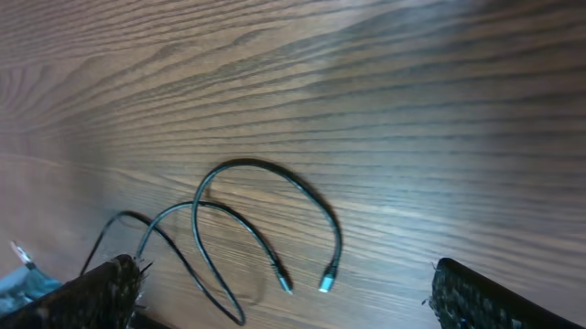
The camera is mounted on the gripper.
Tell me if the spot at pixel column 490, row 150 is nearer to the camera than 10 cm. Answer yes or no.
no
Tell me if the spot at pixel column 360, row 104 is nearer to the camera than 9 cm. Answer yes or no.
no
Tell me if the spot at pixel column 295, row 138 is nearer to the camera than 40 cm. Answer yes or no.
yes
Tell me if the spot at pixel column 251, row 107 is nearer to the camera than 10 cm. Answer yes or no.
no
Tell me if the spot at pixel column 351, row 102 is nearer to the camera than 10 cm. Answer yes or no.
no
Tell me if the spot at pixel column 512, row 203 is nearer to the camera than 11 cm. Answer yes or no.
no
